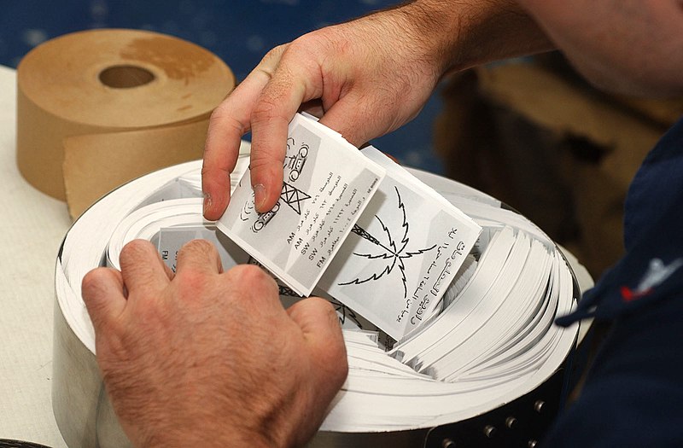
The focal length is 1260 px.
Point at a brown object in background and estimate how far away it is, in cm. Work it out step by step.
Location: (113, 109)
Opposite edges: (17, 145), (227, 66)
Apparent size = sqrt((227 - 17)^2 + (145 - 66)^2) = 224 px
True size ≈ 15.0 cm
Distance from the camera = focal length * true size / apparent size = 1260 * 15.0 / 224 = 84.4 cm
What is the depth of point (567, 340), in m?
0.64
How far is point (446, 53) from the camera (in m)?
0.78
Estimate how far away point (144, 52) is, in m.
0.91
